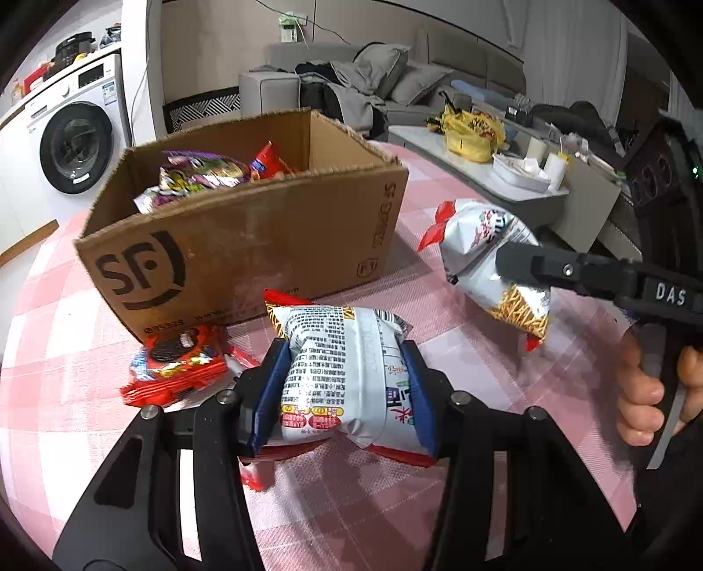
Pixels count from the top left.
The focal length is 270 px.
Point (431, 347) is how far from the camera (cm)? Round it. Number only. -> 18
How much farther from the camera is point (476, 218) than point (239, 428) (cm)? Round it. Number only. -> 7
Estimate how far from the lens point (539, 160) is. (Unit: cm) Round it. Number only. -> 102
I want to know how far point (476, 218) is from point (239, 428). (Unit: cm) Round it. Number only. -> 15
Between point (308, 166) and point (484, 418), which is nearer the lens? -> point (484, 418)
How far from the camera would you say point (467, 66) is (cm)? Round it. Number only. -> 231
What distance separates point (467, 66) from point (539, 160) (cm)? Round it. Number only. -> 239
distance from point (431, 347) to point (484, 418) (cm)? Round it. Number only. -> 12
